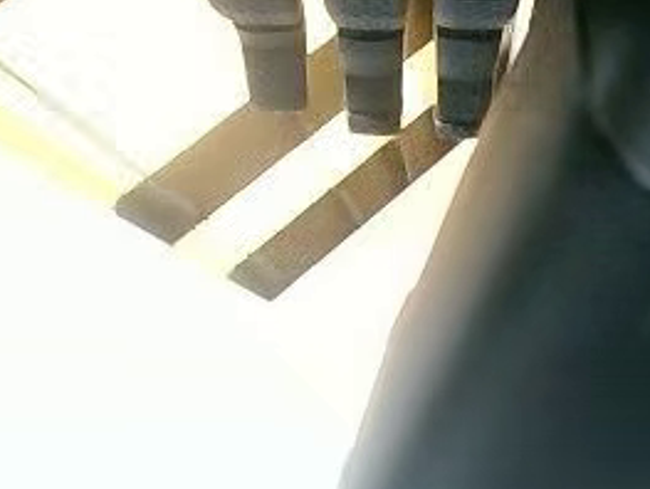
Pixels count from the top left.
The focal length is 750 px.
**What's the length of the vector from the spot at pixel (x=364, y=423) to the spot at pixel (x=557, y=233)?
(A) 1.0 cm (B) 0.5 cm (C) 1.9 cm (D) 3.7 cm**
D

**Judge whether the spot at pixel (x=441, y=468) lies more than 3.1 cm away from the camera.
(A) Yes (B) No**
A

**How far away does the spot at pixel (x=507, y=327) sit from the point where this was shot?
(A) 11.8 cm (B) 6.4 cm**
B

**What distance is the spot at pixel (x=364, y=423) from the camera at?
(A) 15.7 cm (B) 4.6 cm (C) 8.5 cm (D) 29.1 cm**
C

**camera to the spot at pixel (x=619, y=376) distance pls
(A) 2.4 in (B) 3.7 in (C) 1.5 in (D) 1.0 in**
A

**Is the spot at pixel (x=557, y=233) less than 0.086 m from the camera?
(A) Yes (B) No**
A

